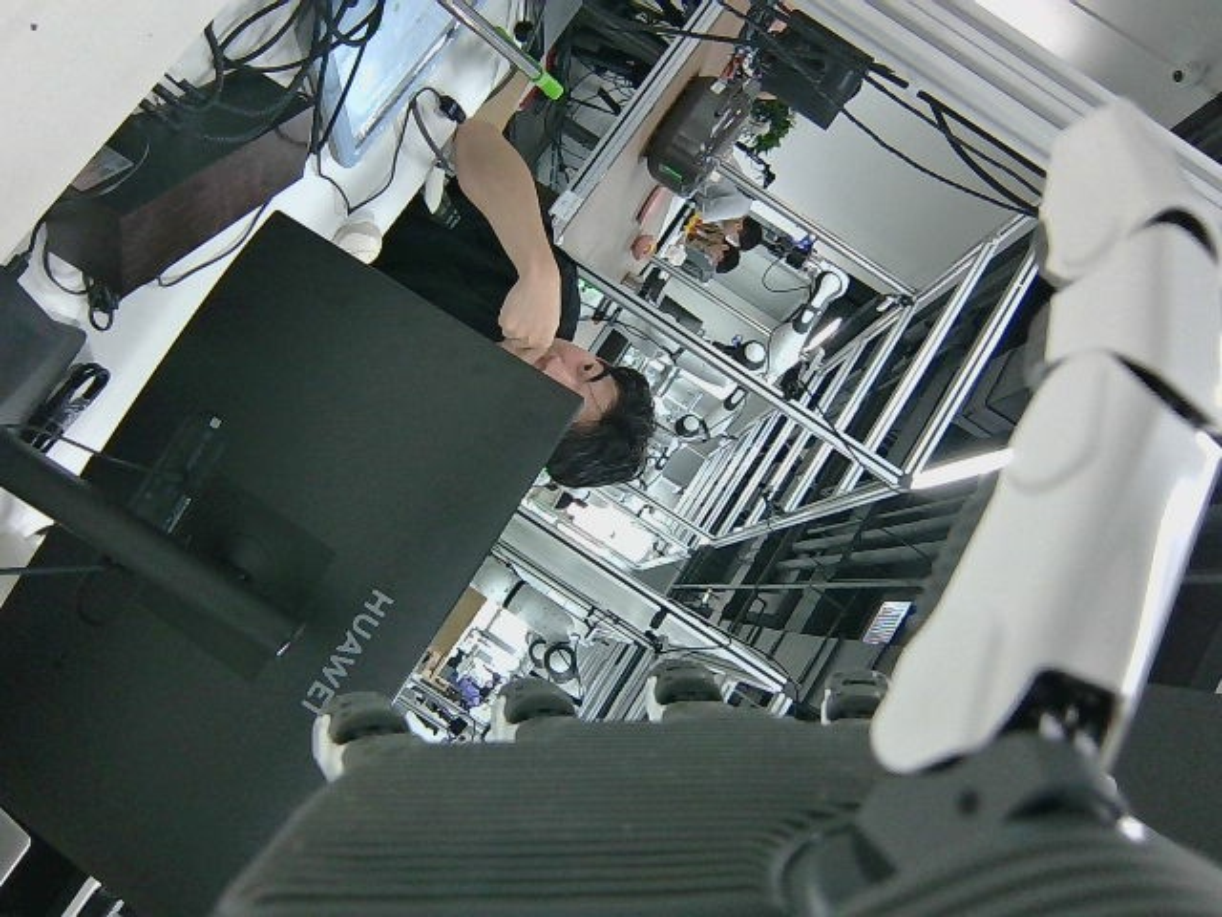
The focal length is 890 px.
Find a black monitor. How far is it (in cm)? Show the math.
Pixel: (346, 447)
Endpoints: (61, 851), (426, 303)
Span in the image = sqrt((426 - 61)^2 + (851 - 303)^2) = 658 px
Real span: about 52.9 cm
Depth = focal length * real span / span in the image = 890 * 52.9 / 658 = 71.6 cm
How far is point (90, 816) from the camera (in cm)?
70.2
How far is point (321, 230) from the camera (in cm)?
108.8
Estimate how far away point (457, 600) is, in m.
0.693
